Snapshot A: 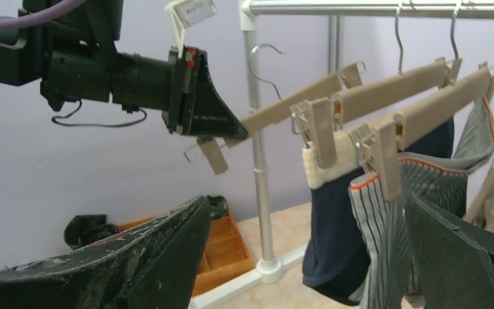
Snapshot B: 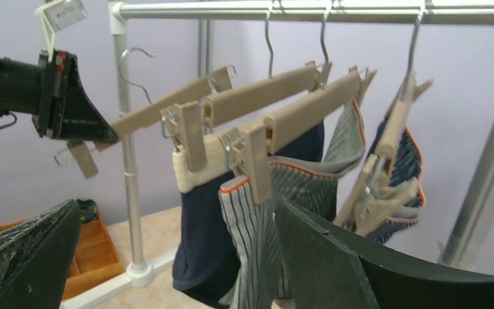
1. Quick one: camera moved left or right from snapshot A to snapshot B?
right
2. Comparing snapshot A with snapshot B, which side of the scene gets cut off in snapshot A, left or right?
right
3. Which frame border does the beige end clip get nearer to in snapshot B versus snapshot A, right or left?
left
